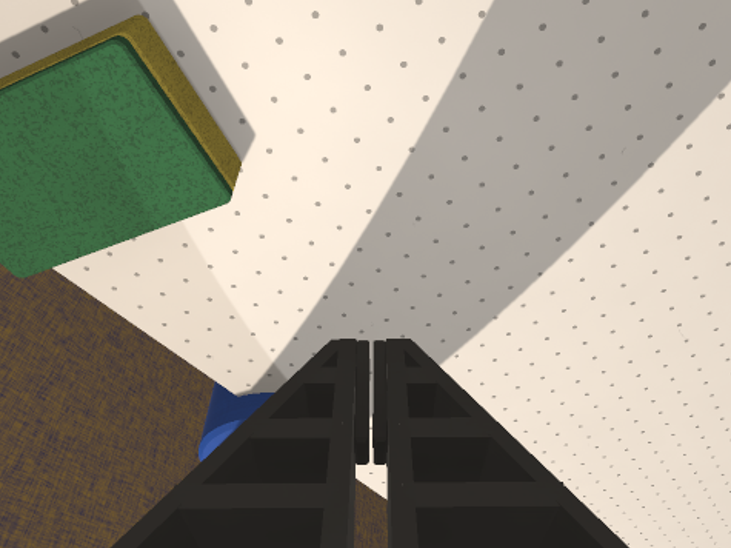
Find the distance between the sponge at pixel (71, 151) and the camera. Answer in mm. 194 millimetres.
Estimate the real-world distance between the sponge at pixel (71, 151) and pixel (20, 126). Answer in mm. 17 millimetres.
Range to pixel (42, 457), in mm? 456 millimetres.
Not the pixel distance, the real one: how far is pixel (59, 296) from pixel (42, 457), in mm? 148 millimetres.
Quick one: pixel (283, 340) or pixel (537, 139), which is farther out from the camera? Pixel (283, 340).
